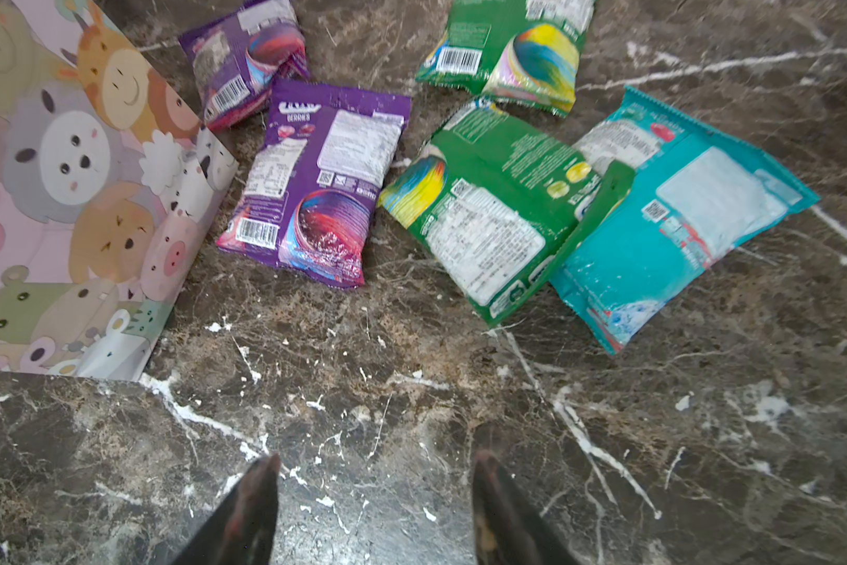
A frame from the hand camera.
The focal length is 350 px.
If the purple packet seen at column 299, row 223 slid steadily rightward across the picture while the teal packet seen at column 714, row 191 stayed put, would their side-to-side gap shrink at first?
Yes
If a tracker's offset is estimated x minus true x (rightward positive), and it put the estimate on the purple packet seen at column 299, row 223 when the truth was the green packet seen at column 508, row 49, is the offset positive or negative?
Negative
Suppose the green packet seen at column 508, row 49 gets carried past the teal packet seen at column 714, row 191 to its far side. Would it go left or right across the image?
Right
